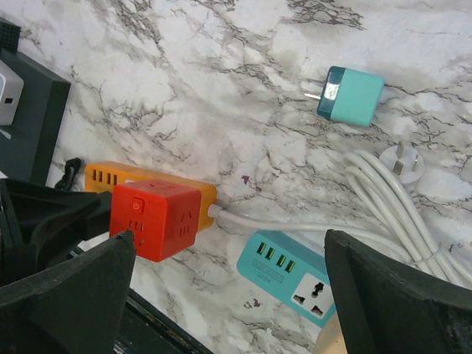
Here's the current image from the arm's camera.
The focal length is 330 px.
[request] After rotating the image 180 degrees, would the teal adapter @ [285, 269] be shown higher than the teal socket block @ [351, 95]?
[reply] Yes.
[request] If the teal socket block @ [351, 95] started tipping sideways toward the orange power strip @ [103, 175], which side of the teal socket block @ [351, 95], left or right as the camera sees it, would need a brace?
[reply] Left.
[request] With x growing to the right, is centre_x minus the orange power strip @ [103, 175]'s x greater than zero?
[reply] Yes.
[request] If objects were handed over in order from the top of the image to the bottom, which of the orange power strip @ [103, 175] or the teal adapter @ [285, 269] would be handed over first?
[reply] The orange power strip.
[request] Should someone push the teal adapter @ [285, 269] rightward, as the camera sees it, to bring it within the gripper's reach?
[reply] No.
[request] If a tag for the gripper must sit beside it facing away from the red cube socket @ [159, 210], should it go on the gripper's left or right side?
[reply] Right.
